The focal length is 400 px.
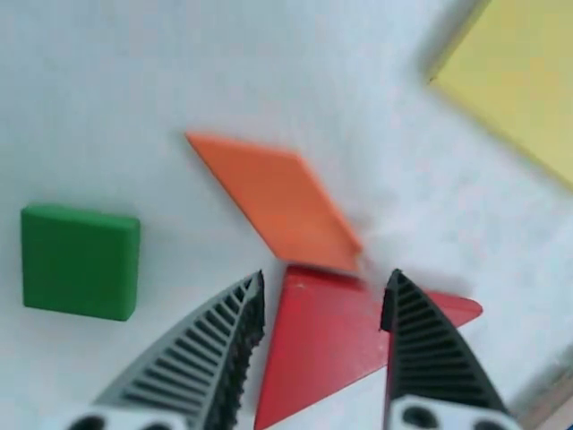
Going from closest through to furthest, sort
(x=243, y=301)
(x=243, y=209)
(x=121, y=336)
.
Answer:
(x=243, y=301) < (x=243, y=209) < (x=121, y=336)

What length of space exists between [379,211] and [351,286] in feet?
0.089

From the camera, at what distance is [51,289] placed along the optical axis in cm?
13.5

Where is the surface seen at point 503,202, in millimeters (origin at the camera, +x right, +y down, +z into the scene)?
(73, -5, 137)

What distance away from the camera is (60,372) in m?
0.157

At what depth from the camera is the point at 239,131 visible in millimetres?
131

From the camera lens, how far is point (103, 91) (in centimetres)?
12.8

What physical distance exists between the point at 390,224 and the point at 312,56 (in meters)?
0.061

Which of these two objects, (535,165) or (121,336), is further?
(121,336)

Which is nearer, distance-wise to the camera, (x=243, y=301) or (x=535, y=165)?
(x=243, y=301)

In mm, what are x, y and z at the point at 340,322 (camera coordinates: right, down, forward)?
(19, 37, 141)

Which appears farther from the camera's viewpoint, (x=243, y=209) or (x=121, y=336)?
(x=121, y=336)

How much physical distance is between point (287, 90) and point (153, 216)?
0.062m

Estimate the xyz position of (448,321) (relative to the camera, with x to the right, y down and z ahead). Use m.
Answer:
(0.039, 0.025, 0.098)

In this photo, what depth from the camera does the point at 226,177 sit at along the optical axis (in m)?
0.127

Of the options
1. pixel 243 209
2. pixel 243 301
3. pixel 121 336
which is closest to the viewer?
pixel 243 301

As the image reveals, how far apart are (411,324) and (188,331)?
0.054 metres

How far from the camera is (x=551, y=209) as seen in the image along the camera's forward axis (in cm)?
13.7

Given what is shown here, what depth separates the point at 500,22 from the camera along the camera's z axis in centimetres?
11.6

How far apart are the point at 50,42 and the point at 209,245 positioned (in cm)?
8.0

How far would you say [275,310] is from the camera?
0.488ft

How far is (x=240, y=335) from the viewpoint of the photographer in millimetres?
102

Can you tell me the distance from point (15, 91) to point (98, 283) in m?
0.066
